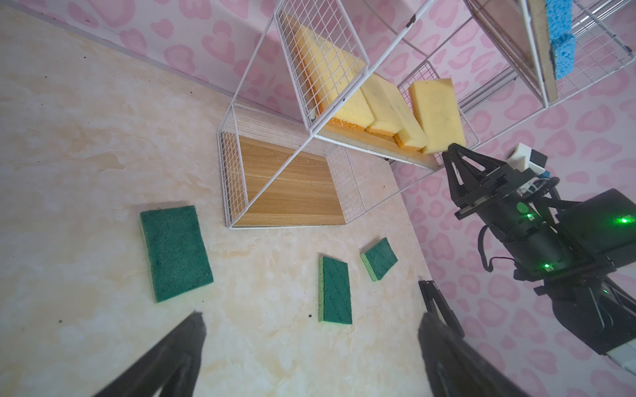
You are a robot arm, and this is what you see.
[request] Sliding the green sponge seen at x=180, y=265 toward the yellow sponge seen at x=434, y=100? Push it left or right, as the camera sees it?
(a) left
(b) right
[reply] b
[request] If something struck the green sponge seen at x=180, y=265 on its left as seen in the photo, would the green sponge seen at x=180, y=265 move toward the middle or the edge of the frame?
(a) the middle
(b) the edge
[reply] a
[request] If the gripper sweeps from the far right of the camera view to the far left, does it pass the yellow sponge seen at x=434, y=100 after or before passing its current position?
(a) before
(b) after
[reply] a
